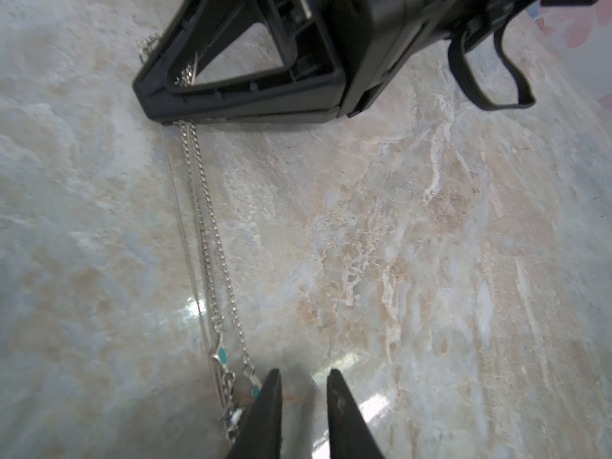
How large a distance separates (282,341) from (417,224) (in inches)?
4.14

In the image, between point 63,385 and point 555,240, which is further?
point 555,240

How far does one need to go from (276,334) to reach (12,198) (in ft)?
0.347

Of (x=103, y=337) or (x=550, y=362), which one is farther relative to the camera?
(x=550, y=362)

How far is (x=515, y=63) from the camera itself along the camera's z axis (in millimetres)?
329

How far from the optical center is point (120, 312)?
3.52 inches

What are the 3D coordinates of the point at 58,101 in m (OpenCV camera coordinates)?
(-0.104, -0.051, 0.109)

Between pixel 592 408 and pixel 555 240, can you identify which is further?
pixel 555 240

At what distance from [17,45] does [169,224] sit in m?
0.100

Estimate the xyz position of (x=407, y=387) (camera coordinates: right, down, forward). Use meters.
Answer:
(0.047, 0.068, 0.117)

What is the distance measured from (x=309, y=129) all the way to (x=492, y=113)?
20.9 cm

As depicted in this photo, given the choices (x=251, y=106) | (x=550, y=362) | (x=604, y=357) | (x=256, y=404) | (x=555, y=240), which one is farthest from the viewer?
(x=555, y=240)

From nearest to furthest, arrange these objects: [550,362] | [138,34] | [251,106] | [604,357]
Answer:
[251,106] → [138,34] → [550,362] → [604,357]

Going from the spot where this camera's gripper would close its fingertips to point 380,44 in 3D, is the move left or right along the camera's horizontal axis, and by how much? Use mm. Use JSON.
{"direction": "right", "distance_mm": 23}

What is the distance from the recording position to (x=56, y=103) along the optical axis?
10.8 centimetres

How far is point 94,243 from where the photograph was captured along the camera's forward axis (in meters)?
0.094

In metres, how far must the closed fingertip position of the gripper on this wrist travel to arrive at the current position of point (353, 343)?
0.030

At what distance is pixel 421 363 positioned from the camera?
124mm

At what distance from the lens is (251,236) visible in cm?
11.7

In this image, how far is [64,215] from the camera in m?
0.094

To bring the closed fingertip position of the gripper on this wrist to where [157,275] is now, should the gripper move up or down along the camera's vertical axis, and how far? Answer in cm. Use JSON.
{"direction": "up", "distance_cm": 3.5}

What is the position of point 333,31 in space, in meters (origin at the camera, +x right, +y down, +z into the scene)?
(0.009, -0.063, 0.089)

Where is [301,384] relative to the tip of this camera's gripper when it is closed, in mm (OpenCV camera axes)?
(-2, 6, 7)

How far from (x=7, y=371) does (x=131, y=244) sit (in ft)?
0.152

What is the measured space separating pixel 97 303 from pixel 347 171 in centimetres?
13.0

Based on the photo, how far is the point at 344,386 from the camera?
82 millimetres

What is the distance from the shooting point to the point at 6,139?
97mm
